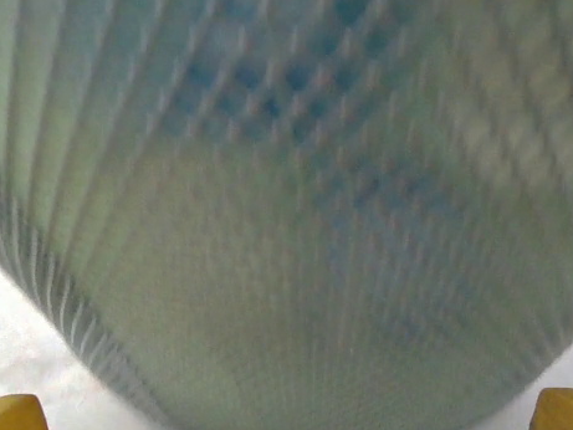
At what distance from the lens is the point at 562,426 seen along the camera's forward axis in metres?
0.083

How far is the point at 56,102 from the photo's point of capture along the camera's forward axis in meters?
0.058

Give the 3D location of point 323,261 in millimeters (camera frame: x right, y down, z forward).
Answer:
(6, 7, 73)

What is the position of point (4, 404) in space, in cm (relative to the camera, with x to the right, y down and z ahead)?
(-4.9, 3.3, 8.1)

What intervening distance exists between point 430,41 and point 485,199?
1.01 inches

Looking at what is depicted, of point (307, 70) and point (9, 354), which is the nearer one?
point (307, 70)

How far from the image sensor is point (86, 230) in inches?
2.92

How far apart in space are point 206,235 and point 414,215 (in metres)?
0.029

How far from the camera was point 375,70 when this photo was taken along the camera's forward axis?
0.166 ft

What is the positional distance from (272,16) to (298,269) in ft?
0.126

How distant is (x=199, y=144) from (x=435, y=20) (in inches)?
1.15

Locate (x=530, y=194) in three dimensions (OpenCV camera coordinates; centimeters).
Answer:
(3.3, -0.3, 6.6)

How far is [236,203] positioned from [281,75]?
2.0 cm

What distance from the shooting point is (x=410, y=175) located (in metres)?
0.061

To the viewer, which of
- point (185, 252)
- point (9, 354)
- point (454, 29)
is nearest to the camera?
point (454, 29)

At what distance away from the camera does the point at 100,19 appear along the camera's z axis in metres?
0.049

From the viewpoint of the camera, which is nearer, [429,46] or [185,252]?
[429,46]

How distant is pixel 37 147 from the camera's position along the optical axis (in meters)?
0.064

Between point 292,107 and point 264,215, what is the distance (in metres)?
0.017

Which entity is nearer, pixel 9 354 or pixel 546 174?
pixel 546 174

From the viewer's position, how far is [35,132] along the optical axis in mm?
62

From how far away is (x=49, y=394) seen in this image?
0.163m

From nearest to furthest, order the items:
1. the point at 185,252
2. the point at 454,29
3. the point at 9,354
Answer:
the point at 454,29, the point at 185,252, the point at 9,354
